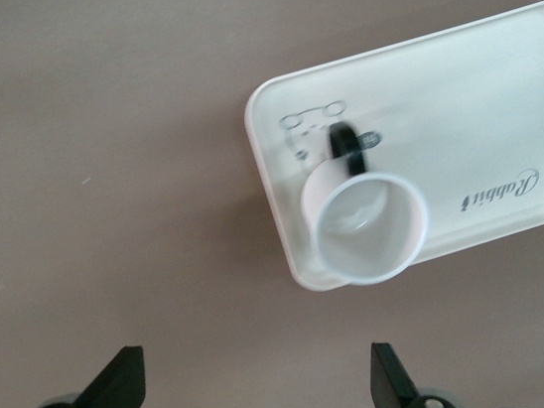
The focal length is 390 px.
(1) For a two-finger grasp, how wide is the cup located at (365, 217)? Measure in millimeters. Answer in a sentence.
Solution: Side to side, the width of the cup located at (365, 217) is about 116 mm.
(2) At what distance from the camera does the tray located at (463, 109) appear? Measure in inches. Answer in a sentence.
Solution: The estimated depth of the tray located at (463, 109) from the camera is 14.4 in.
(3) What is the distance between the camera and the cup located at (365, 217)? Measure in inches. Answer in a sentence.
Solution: The distance between the lens and the cup located at (365, 217) is 15.5 in.
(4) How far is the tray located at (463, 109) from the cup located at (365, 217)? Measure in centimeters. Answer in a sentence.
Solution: A straight line from the tray located at (463, 109) to the cup located at (365, 217) would be 13.9 cm long.
